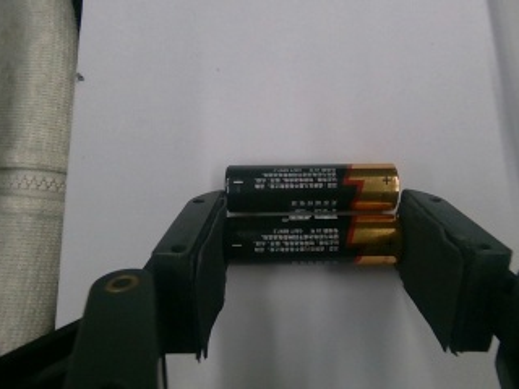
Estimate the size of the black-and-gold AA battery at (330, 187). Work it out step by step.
Actual span ~ 4.4 cm
Opposite edges: (226, 189), (398, 187)
Span in the image = sqrt((398 - 226)**2 + (189 - 187)**2) = 172 px
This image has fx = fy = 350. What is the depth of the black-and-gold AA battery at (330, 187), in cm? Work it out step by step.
Depth = focal length * actual span / span in the image = 350 * 4.4 / 172 = 9.0 cm
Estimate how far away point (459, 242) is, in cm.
6.6
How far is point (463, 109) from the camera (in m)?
0.117
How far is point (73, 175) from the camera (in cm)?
11.4
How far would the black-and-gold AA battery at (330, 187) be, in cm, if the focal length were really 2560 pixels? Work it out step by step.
Depth = focal length * actual span / span in the image = 2560 * 4.4 / 172 = 65.5 cm
